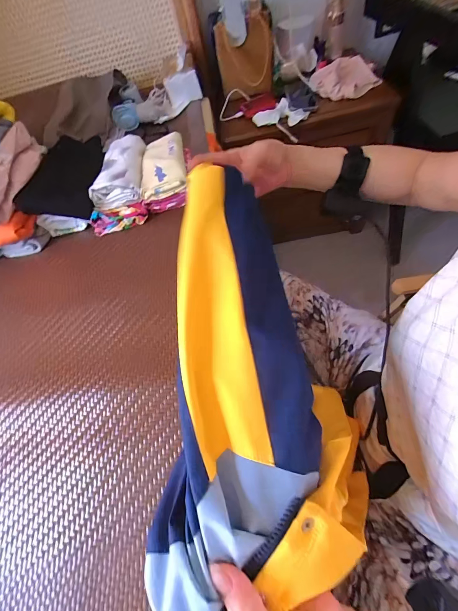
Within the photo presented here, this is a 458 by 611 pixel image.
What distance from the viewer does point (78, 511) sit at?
12.93 inches

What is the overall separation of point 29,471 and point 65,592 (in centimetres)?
14.6

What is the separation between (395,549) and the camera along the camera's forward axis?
0.396 meters

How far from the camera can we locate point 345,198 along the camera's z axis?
1.338 feet

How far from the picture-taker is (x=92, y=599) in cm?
28.3

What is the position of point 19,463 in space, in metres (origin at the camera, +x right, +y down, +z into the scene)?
(-0.285, 0.215, 0.375)

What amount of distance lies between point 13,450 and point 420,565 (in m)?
0.584

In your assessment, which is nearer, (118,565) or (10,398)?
(118,565)

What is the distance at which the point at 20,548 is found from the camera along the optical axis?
1.049 ft

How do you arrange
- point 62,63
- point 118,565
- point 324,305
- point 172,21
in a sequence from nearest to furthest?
point 118,565
point 324,305
point 172,21
point 62,63

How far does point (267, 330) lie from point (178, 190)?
0.425 metres

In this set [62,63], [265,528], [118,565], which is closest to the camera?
[265,528]

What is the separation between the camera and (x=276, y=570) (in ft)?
0.621

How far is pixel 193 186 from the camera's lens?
30.5cm

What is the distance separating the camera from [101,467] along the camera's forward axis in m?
0.350

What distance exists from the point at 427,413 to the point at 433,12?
1.157 metres

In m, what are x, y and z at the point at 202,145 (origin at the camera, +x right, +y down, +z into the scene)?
(-0.077, -0.469, 0.809)

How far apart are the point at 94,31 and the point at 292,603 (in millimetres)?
1233

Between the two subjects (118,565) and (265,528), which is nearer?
(265,528)

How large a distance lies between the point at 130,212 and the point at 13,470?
0.471 meters

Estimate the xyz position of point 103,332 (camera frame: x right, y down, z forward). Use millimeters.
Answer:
(-207, 45, 457)

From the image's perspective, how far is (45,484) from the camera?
1.160ft

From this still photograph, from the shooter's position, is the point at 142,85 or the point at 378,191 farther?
the point at 142,85
